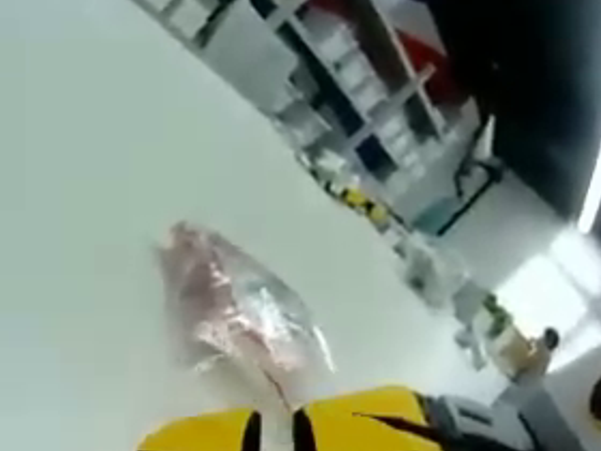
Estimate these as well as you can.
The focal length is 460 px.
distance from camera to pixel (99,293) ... 14.3 centimeters
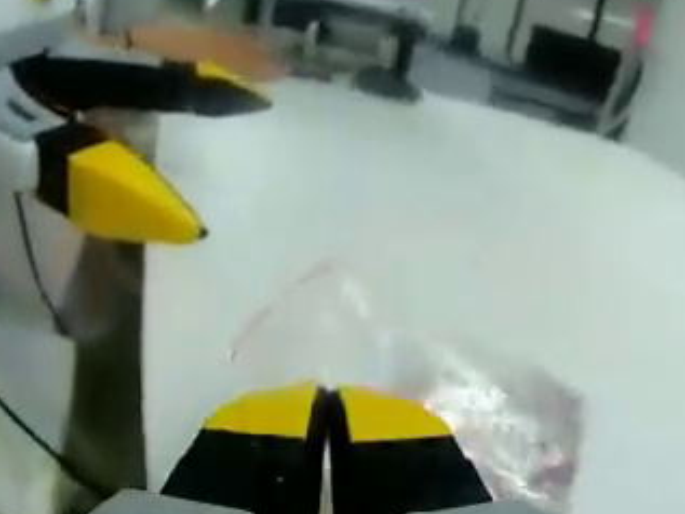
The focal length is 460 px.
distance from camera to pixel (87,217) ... 15.2 centimeters
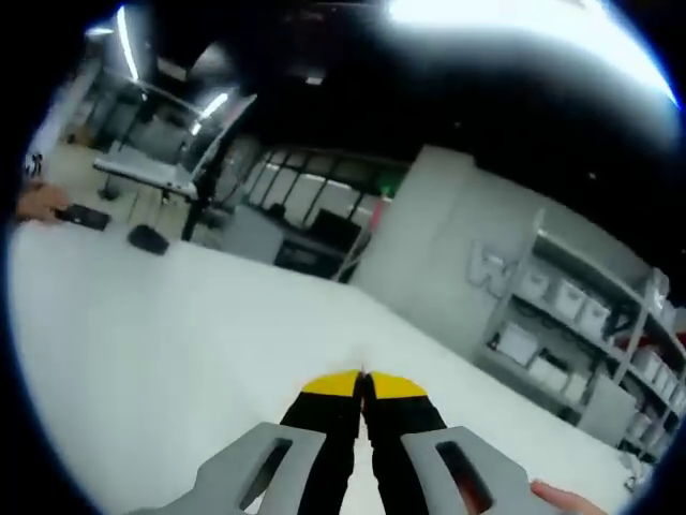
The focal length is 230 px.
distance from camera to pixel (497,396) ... 51.9 centimeters
